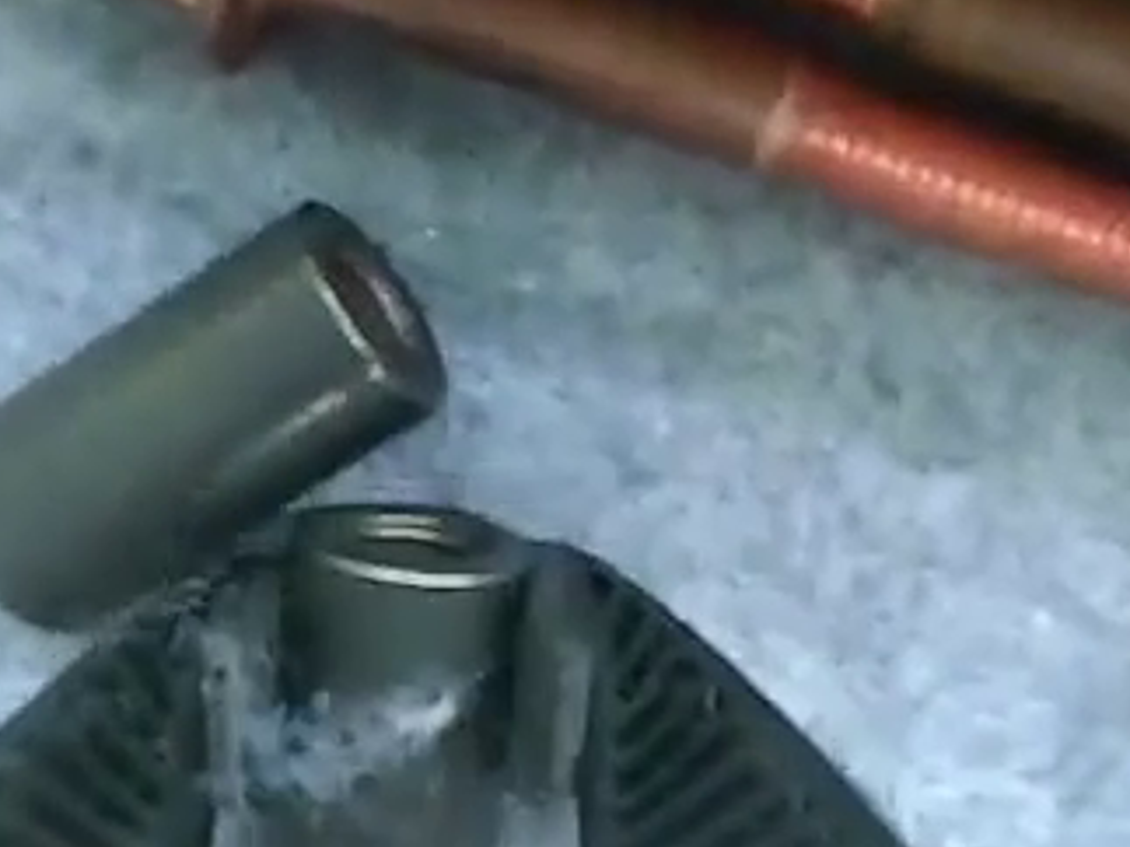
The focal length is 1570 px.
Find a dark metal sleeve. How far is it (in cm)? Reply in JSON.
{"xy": [274, 365], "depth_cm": 10.6}
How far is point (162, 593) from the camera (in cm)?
11.5
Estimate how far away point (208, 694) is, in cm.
10.9
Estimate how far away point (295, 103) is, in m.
0.12
